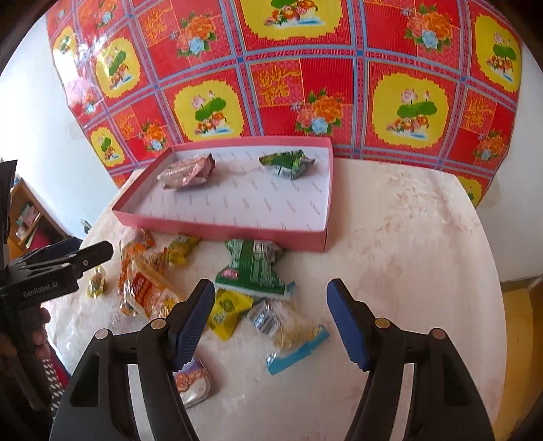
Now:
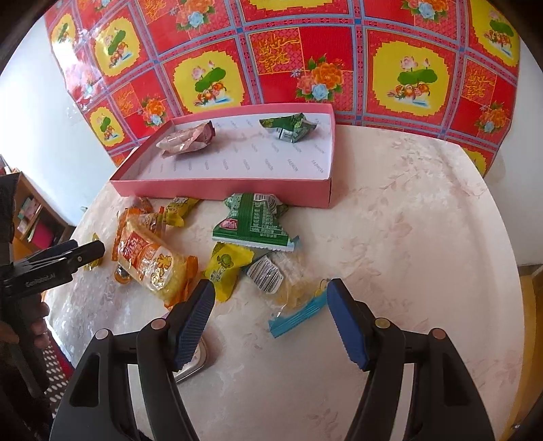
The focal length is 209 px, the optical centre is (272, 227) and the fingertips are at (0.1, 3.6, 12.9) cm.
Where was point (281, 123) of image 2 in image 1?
[280, 161]
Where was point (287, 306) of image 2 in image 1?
[283, 348]
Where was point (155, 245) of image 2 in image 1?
[160, 287]
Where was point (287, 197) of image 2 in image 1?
[284, 244]
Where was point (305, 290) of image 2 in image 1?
[299, 334]
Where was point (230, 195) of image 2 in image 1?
[231, 240]
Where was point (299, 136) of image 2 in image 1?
[297, 174]
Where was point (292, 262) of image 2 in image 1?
[287, 311]
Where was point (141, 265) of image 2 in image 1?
[148, 305]
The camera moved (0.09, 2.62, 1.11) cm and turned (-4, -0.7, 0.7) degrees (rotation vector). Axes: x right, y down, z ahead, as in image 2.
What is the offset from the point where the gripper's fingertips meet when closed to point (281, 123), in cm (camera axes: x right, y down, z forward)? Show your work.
Match in image 1: (280, 161)
Lens distortion: too large to triangulate
Estimated depth ≈ 22.4 cm
Right of the camera ≈ 1.0 cm
Down from the camera ≈ -12.2 cm
Offset = (right, down, depth) − fingertips = (1.0, -12.2, 22.4) − (0.1, 3.6, 12.9) = (0.9, -15.8, 9.5) cm
Between the fingers? no
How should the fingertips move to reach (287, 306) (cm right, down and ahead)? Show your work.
Match in image 1: (283, 348)
Lens distortion: too large to triangulate
Estimated depth ≈ 11.5 cm
Right of the camera ≈ 0.9 cm
Down from the camera ≈ 4.6 cm
Offset = (right, down, depth) − fingertips = (0.9, 4.6, 11.5) − (0.1, 3.6, 12.9) = (0.8, 1.0, -1.4) cm
Between the fingers? yes
